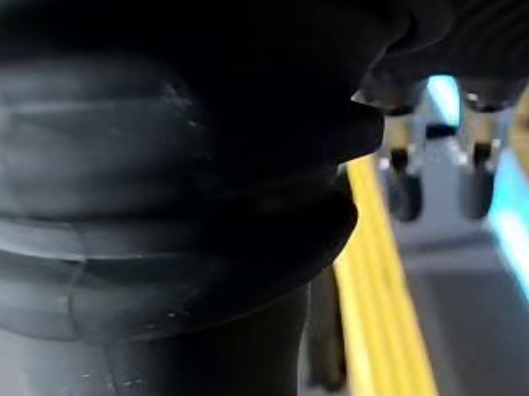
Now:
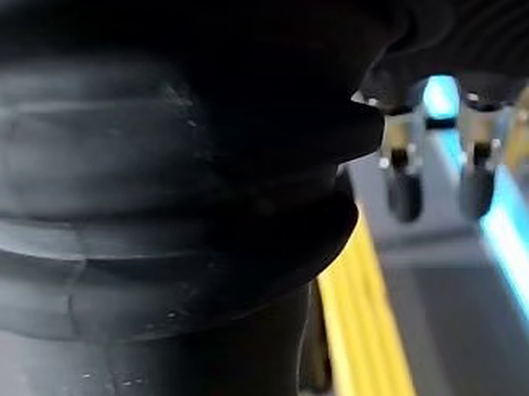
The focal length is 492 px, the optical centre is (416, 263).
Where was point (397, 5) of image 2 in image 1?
on the gripper
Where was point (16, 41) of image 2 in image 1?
on the gripper
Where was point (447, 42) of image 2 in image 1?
on the gripper
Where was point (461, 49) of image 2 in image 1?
on the gripper
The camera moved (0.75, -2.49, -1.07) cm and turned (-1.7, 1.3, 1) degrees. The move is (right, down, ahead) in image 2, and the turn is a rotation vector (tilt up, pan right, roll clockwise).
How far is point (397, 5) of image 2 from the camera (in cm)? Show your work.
Same point in image 1: it moves with the camera, so can't triangulate
Estimated depth ≈ 6.3 cm
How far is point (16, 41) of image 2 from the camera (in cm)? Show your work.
Same point in image 1: it moves with the camera, so can't triangulate
Estimated depth ≈ 4.4 cm
